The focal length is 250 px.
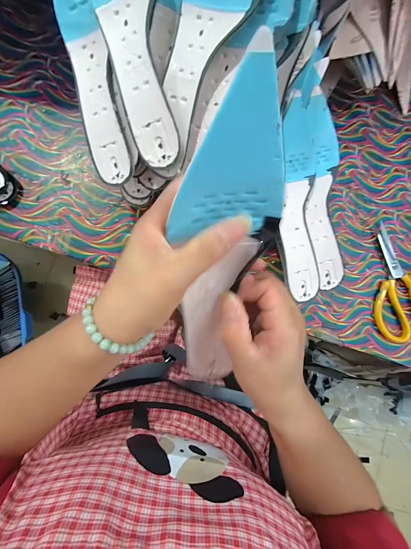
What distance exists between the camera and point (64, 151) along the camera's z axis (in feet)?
1.187

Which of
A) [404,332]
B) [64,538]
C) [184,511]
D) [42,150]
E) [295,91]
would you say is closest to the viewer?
[64,538]

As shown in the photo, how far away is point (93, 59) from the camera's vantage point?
27.3 centimetres

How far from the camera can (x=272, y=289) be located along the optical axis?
199 mm

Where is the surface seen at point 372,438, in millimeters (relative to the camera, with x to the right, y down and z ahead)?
(750, 735, 1113)

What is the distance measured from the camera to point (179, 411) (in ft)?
1.139

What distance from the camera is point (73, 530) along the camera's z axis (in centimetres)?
16.2

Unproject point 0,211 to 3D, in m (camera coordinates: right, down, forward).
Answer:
(-0.287, -0.088, 0.347)

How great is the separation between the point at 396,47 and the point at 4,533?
669 millimetres

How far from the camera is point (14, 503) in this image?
184 mm

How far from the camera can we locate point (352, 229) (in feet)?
1.358

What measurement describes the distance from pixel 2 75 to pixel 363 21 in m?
0.526

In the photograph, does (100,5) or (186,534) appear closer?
(186,534)

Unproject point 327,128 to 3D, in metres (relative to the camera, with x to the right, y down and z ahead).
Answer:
(0.161, -0.193, 0.327)

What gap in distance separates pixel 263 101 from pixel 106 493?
28.0cm

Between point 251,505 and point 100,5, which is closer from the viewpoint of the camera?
point 251,505

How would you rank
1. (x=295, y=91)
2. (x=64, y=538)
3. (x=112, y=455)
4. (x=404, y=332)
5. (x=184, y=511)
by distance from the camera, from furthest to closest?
1. (x=404, y=332)
2. (x=295, y=91)
3. (x=112, y=455)
4. (x=184, y=511)
5. (x=64, y=538)

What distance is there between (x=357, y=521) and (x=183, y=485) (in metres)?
0.181

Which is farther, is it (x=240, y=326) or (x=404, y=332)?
(x=404, y=332)

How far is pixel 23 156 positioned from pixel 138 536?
451 millimetres

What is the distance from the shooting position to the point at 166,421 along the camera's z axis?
32.0 cm

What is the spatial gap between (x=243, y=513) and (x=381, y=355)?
329 mm

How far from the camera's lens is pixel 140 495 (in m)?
0.198
